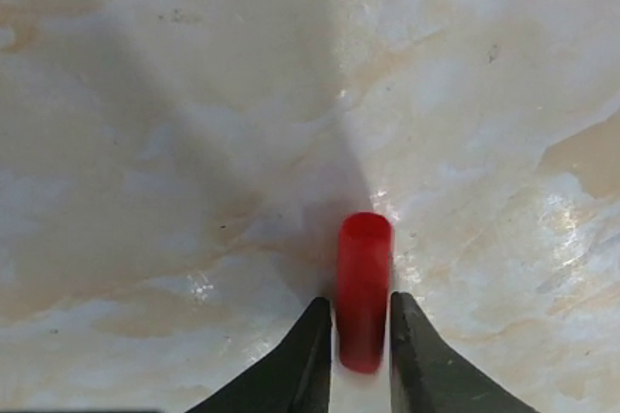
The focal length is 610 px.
the red-capped marker pen at (365, 235) depth:
12.9 cm.
the red-capped marker pen at (365, 235) sideways correction:
Right by 0.1 cm.
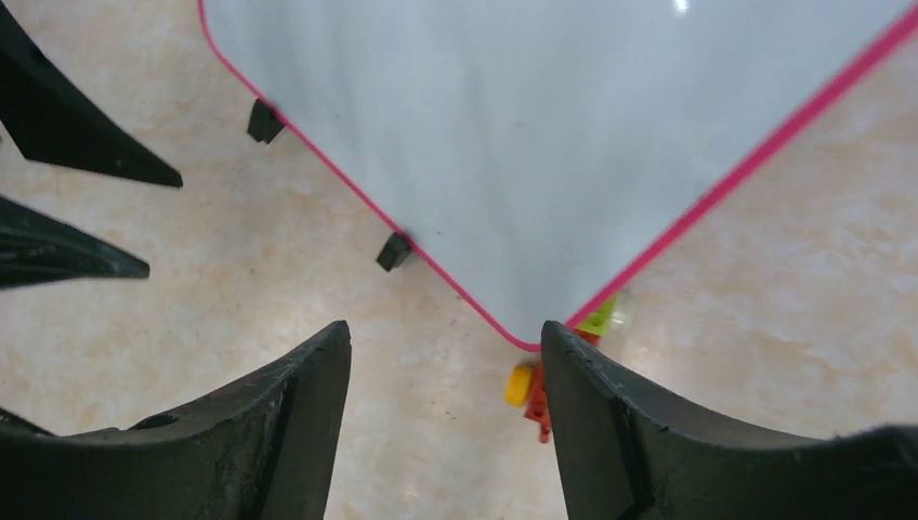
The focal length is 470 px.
the whiteboard at (540, 127) depth:
21.5 cm.
the whiteboard at (540, 127) sideways correction:
Right by 4.1 cm.
